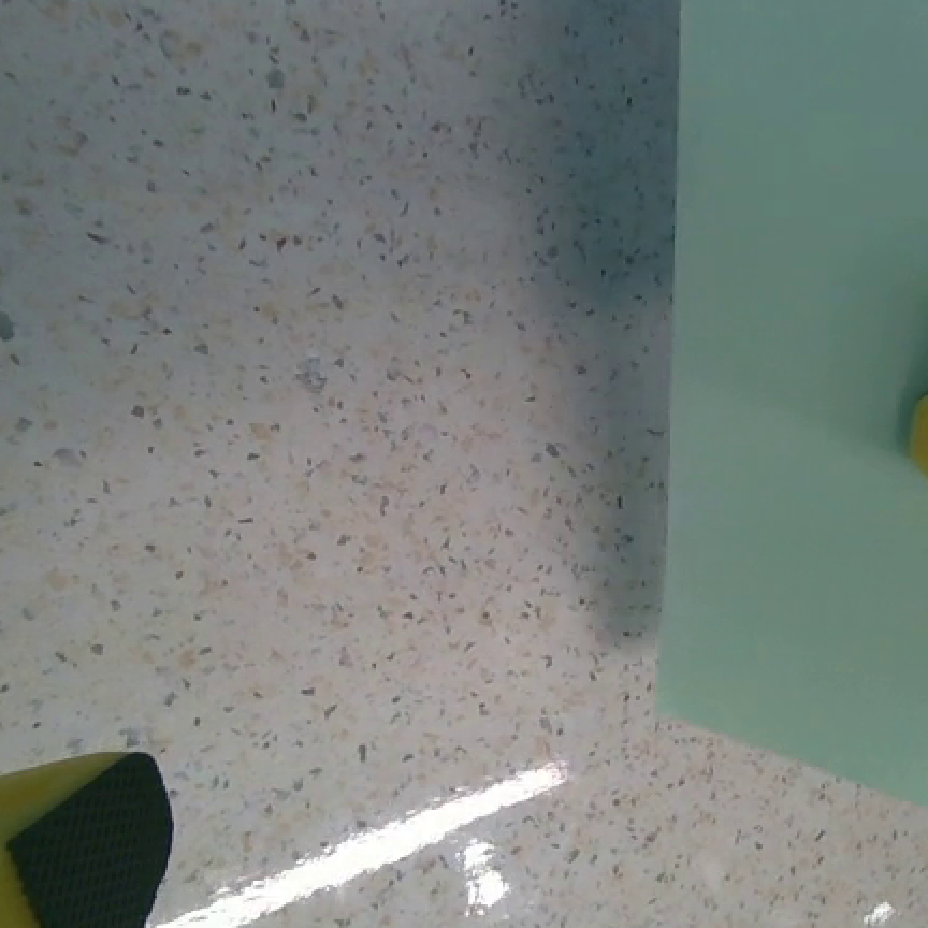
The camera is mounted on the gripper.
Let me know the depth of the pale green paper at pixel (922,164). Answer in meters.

roughly 0.161 m

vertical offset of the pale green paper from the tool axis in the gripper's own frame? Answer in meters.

0.056 m up

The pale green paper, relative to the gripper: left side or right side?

right

